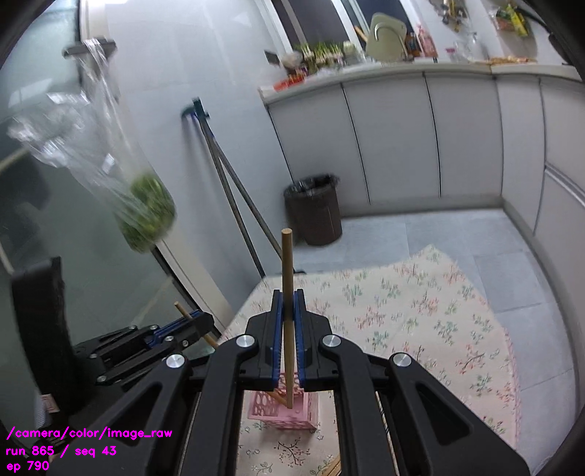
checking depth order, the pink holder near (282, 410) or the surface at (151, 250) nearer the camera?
The pink holder near (282, 410) sits closer.

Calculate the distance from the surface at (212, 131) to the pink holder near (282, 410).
The distance is about 32.1 inches.

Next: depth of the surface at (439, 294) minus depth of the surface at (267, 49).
My estimate is -26.9 inches.

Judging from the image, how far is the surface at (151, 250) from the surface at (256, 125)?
30.9 inches

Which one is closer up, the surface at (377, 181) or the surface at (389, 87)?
Looks like the surface at (389, 87).

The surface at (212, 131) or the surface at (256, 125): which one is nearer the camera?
The surface at (212, 131) is nearer the lens.

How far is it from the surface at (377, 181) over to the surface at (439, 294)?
Straight line: 32.6 inches.

